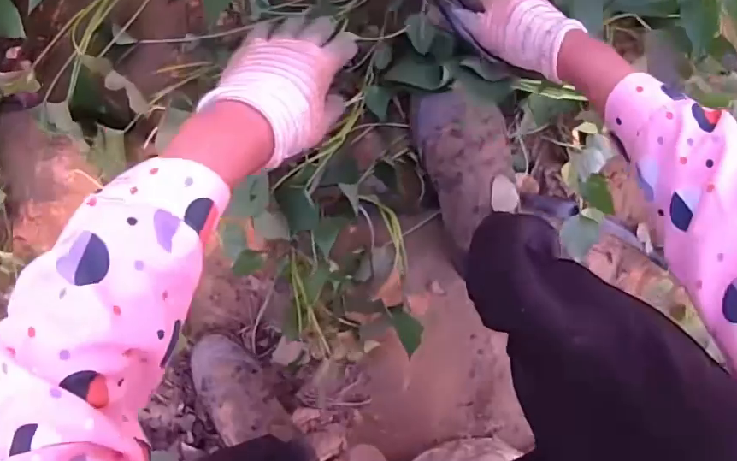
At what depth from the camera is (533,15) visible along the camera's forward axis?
1.295ft

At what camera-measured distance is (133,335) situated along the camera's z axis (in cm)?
25.0

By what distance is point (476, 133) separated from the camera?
51.8 centimetres

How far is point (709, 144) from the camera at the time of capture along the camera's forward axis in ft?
0.984

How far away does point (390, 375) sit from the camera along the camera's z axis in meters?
0.703

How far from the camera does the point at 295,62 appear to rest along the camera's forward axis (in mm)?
362

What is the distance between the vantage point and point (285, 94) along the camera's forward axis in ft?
1.139

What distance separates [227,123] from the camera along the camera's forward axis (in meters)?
0.321

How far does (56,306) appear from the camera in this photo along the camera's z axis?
231mm
